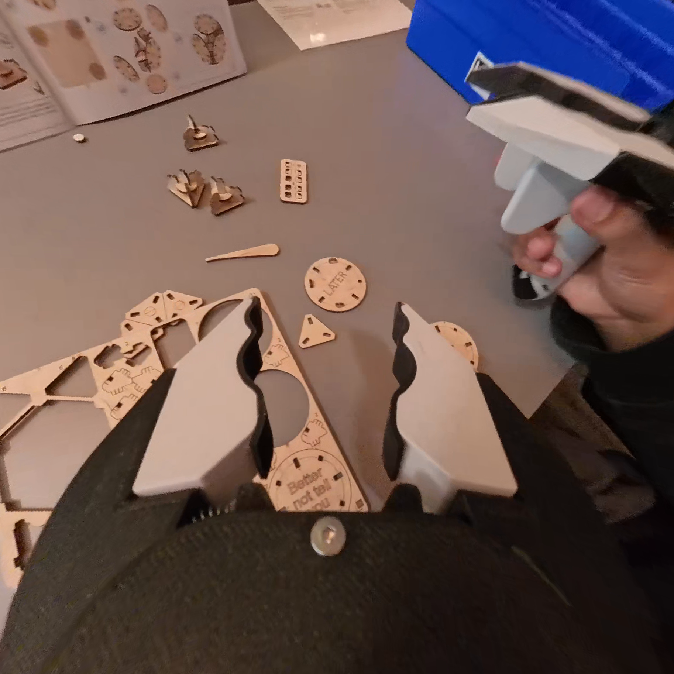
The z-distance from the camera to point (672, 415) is 8.4in.
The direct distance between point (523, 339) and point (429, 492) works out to 9.7in.
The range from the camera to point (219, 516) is 2.1in.
